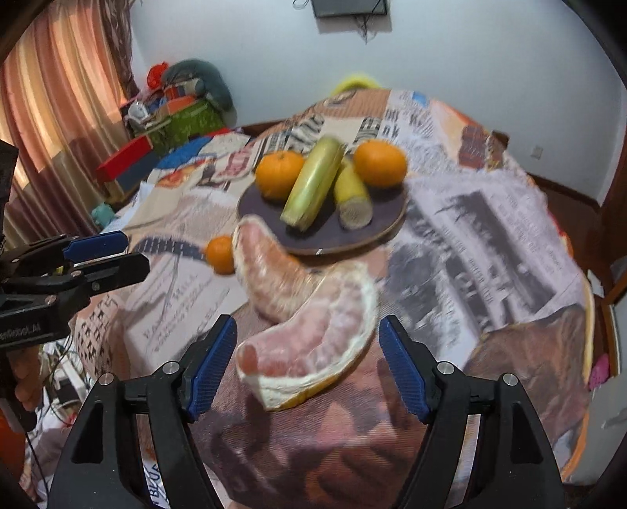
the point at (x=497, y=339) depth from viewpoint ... 14.2 centimeters
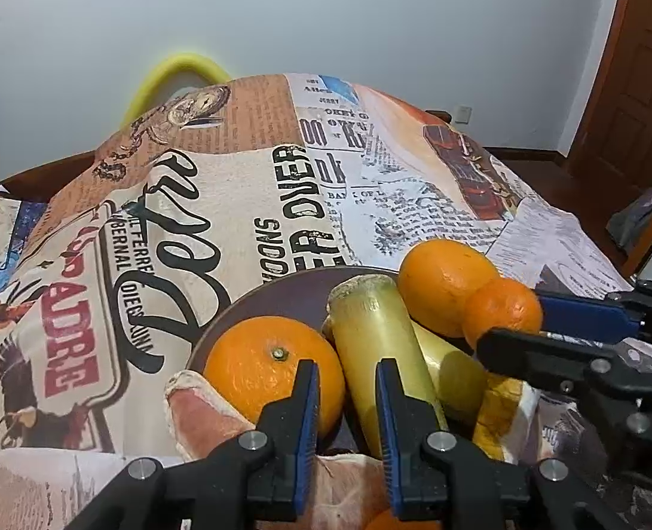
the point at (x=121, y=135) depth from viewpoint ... 52.9 centimeters
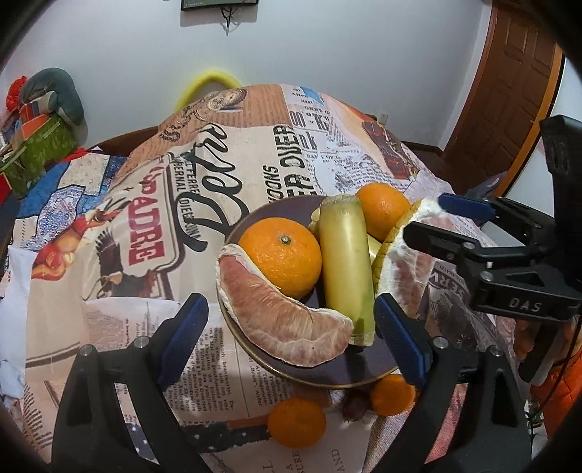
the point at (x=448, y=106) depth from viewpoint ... 148.1 centimeters
